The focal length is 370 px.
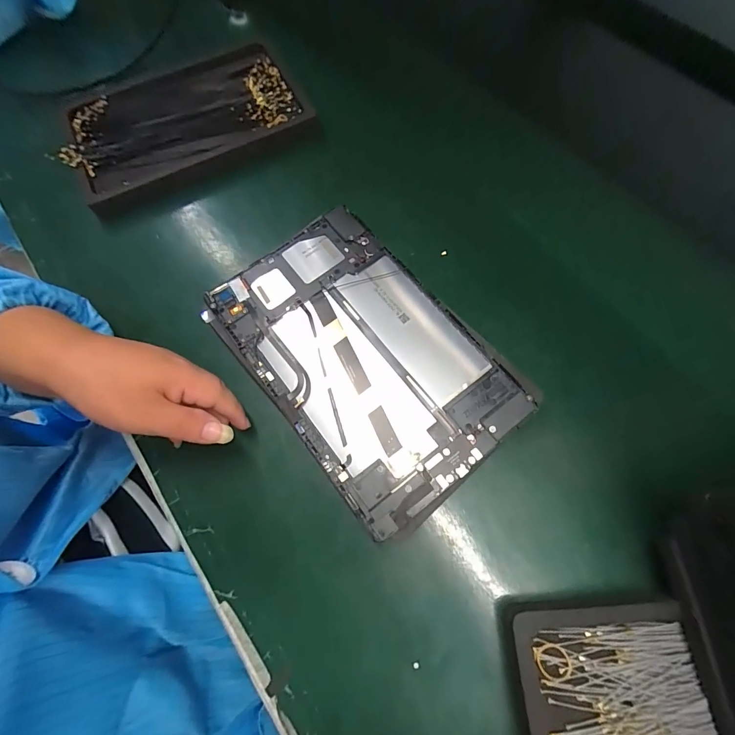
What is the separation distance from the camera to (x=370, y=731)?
24.1 centimetres

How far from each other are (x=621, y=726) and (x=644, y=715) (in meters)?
0.015

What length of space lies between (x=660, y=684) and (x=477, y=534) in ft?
0.414

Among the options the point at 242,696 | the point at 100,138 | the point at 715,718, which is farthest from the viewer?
the point at 100,138

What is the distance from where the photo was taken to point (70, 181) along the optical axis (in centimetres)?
37.8

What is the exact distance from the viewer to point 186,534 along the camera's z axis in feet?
0.924

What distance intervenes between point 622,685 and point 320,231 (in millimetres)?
384

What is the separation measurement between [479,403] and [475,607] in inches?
5.45

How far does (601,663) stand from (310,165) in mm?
478

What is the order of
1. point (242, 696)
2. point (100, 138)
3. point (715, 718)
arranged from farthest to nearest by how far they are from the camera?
point (100, 138) → point (242, 696) → point (715, 718)

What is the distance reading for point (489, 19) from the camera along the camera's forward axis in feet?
2.249

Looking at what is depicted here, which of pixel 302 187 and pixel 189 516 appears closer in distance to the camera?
pixel 189 516

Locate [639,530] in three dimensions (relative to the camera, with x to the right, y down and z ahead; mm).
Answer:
(188, 112, 258)

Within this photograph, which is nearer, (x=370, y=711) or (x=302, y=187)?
(x=370, y=711)

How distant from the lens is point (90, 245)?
1.236 feet

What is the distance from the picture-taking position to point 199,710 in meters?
0.270

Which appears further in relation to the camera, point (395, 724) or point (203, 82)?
point (203, 82)

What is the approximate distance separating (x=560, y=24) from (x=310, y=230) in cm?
82.3

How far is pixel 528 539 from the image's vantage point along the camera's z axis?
26.8 cm

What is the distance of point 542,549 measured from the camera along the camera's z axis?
0.870 feet

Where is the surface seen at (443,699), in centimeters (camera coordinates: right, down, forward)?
(4.9, 21.5, 24.2)

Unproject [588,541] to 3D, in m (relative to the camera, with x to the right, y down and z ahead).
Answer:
(0.155, 0.122, 0.263)

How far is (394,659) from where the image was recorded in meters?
0.251
